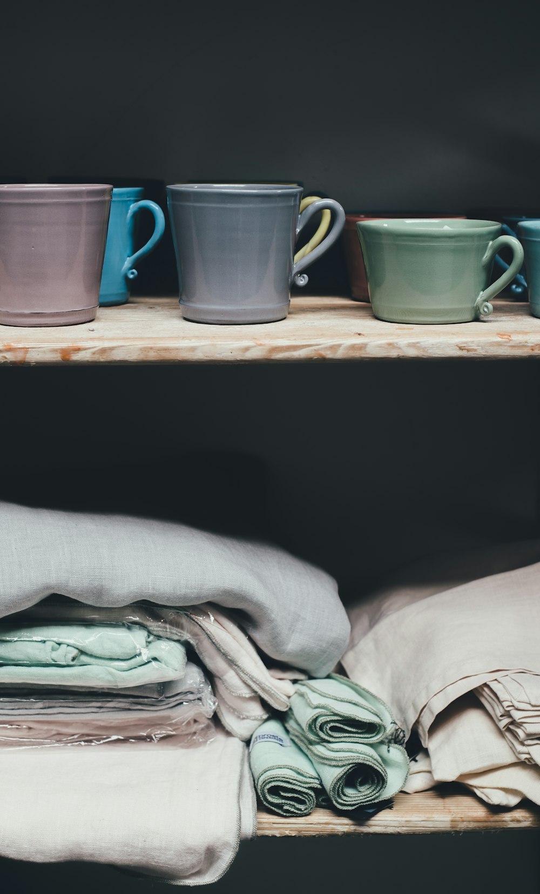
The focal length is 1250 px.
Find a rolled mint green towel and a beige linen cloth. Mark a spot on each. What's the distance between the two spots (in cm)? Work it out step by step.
Rolled mint green towel: pixel (353, 768), depth ≈ 89.1 cm
Beige linen cloth: pixel (208, 645), depth ≈ 93.8 cm
Difference in the image plane ≈ 13.2 cm
Depth difference = 93.8 - 89.1 = 4.7 cm
Straight-line distance = √(difference in the image plane² + depth difference²) = √(13.2² + 4.7²) = 14.0 cm
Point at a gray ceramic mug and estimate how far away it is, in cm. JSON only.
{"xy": [241, 248], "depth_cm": 85.7}
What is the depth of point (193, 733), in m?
0.959
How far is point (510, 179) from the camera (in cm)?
112.5
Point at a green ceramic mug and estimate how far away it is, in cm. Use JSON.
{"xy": [433, 268], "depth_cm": 87.0}
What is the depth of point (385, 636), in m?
1.009
